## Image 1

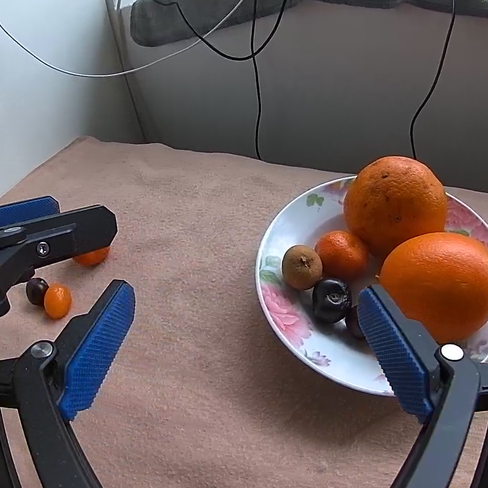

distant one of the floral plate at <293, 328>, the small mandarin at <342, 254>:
small mandarin
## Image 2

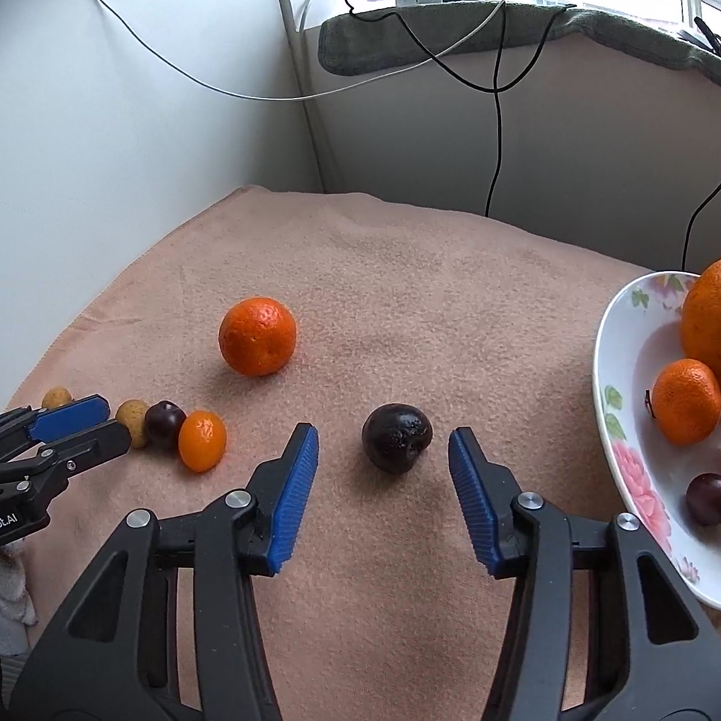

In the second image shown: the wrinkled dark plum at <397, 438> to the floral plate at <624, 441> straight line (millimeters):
85
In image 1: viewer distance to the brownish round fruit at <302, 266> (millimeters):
181
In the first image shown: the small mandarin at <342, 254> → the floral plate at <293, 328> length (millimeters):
56
